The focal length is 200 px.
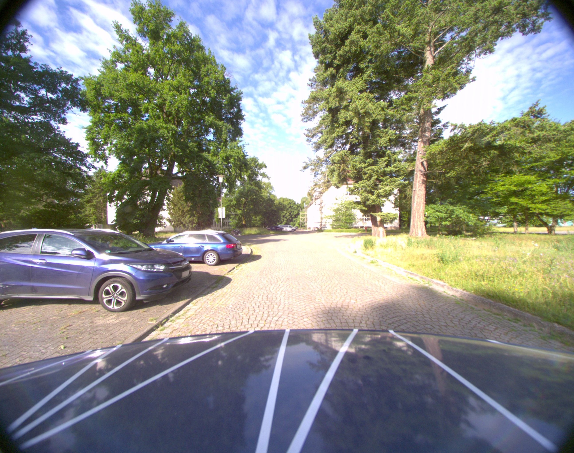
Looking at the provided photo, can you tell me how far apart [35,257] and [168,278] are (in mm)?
2409

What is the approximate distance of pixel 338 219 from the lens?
4519 centimetres

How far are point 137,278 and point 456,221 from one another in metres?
18.8

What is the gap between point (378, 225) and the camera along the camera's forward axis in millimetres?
16239

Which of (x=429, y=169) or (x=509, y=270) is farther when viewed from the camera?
(x=429, y=169)

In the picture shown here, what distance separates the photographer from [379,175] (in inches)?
576

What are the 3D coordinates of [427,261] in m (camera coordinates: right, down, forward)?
(4.91, 1.15, 7.12)

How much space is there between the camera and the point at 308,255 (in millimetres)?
11465

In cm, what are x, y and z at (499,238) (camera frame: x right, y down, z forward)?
(1556, 69, 1481)

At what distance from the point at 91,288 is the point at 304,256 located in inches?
345

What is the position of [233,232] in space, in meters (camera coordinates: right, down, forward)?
(-12.02, 0.73, 44.01)

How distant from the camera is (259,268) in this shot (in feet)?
28.0

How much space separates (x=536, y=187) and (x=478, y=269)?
2071 cm

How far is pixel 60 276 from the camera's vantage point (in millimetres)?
3691

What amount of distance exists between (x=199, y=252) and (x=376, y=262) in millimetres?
7680

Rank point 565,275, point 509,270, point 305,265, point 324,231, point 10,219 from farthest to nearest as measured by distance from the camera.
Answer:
point 324,231 > point 10,219 > point 305,265 > point 509,270 > point 565,275

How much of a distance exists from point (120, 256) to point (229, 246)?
3.74 metres

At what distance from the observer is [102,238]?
469 cm

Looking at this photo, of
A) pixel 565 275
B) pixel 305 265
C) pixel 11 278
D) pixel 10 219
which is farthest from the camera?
pixel 10 219

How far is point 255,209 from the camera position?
5769cm

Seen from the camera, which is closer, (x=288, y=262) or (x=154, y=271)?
(x=154, y=271)

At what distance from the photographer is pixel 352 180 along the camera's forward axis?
15.9 metres

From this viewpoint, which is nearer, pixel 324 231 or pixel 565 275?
pixel 565 275
